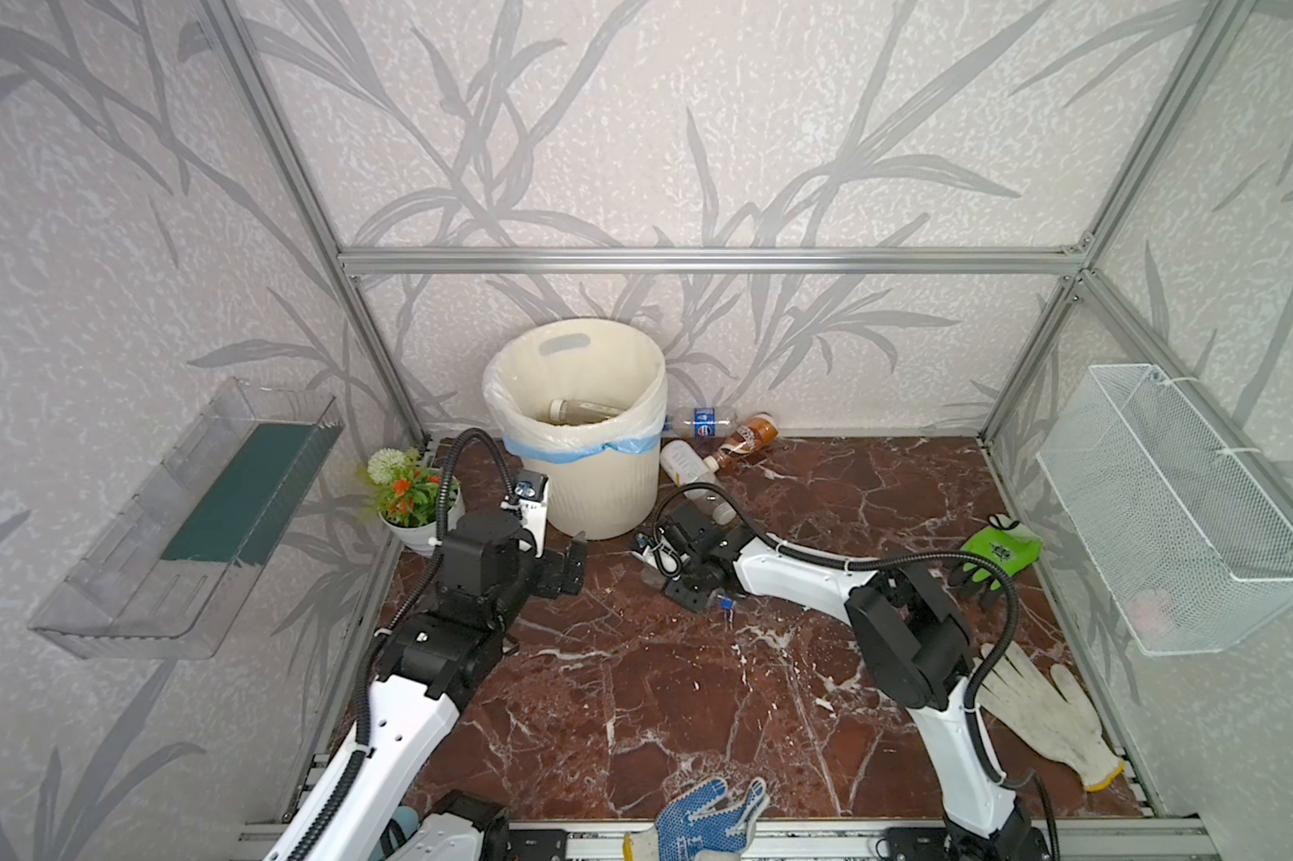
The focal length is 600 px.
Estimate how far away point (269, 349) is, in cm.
84.3
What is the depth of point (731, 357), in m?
1.150
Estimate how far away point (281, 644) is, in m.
0.862
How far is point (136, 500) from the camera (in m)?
0.627
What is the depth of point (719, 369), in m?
1.170
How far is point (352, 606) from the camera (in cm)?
104.3
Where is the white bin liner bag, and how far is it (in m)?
(554, 391), 1.071 m
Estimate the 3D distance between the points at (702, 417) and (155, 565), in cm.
86.0
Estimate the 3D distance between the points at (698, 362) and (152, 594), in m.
0.866
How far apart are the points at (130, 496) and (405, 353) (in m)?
0.566
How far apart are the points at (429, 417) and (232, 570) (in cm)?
68.6
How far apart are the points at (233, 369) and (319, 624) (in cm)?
40.7
